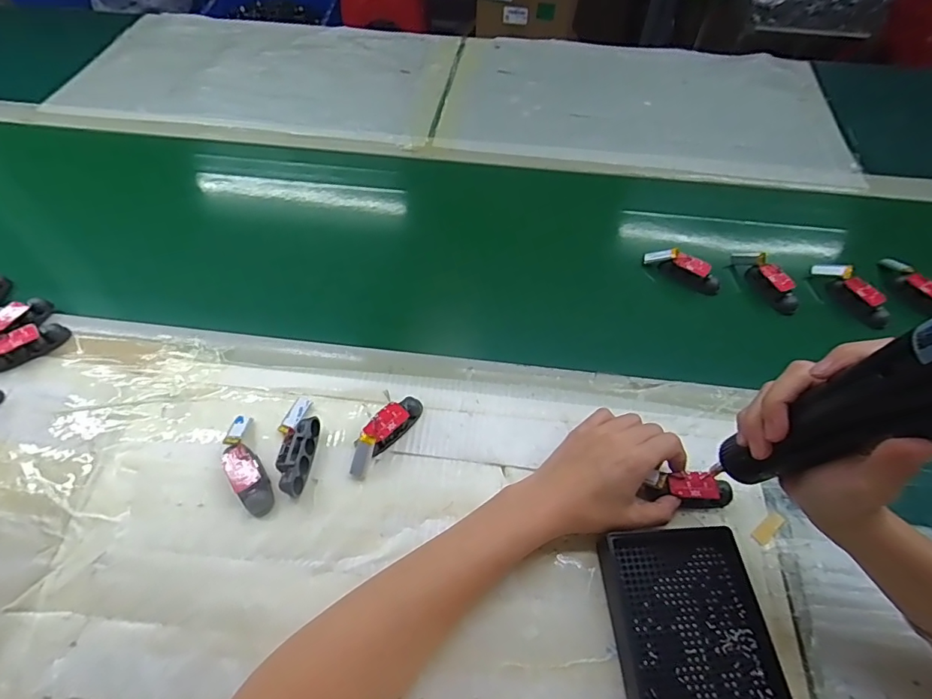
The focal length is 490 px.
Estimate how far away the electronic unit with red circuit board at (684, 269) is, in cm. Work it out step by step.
Edge pixels: (645, 253), (720, 288)
Actual size ≈ 8.7 cm
Apparent size = √((720 - 645)² + (288 - 253)²) = 83 px
Distance from the camera = focal length · actual size / apparent size = 490 · 8.7 / 83 = 51.4 cm
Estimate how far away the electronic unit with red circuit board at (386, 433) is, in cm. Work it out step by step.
Edge pixels: (419, 400), (350, 473)
Actual size ≈ 8.3 cm
Apparent size = √((419 - 350)² + (473 - 400)²) = 100 px
Distance from the camera = focal length · actual size / apparent size = 490 · 8.3 / 100 = 40.7 cm
